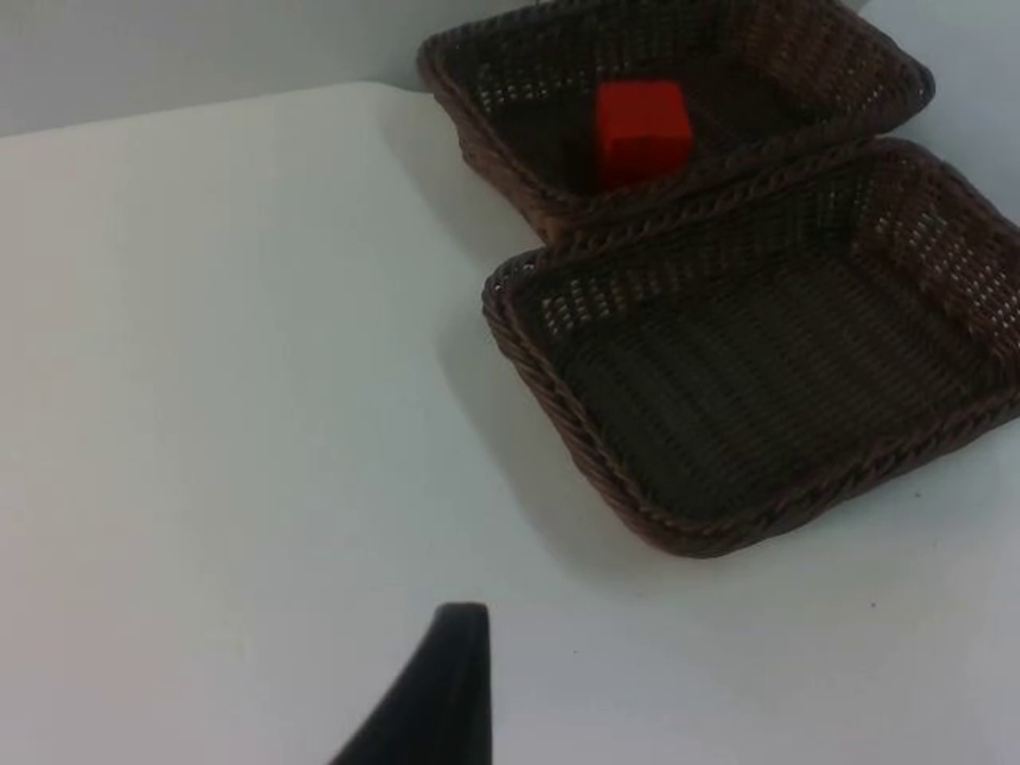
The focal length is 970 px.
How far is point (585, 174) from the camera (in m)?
0.63
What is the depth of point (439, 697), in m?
0.09
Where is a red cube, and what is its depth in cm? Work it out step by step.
Pixel: (643, 128)
Edge pixels: (598, 136), (692, 129)
Size in pixels = sqrt((692 - 598)^2 + (136 - 129)^2) = 94 px
True size: about 5.5 cm
Distance = focal length * true size / size in pixels = 970 * 5.5 / 94 = 56.8 cm
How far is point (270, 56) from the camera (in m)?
0.66
